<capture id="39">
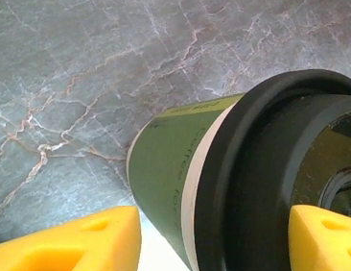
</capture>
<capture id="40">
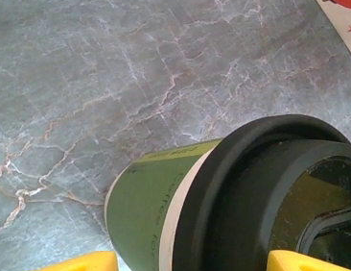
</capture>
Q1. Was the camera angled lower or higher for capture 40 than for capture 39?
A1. higher

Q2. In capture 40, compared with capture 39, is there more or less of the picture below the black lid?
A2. less

